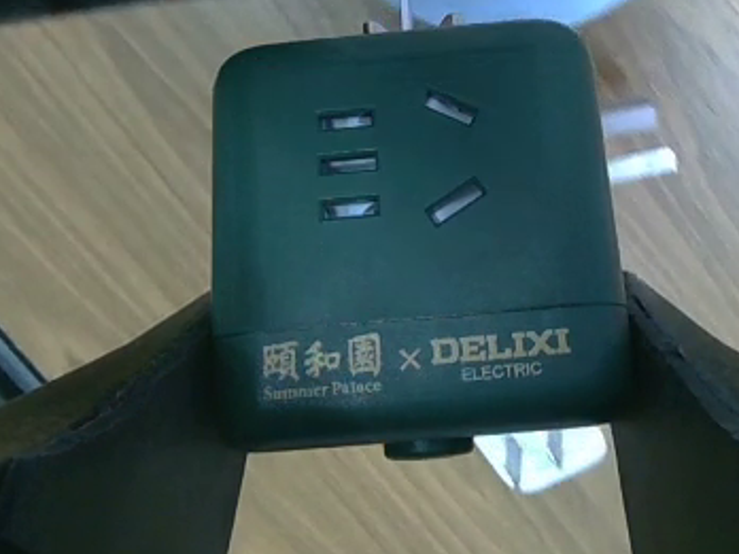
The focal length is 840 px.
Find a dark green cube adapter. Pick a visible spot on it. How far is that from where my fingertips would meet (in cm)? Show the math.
Where the fingertips would meet: at (433, 291), depth ≈ 14.9 cm
Dark green cube adapter: at (419, 281), depth ≈ 11.2 cm
Forward = object depth - fingertip depth = 11.2 - 14.9 = -3.7 cm
Right of the fingertips ≈ -0.1 cm
Down from the fingertips ≈ -0.6 cm
Distance = √(forward² + right² + down²) = √((-3.7)² + (-0.1)² + (-0.6)²) = 3.7 cm
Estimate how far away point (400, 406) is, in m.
0.109
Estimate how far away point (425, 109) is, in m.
0.117
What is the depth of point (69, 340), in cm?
30.1
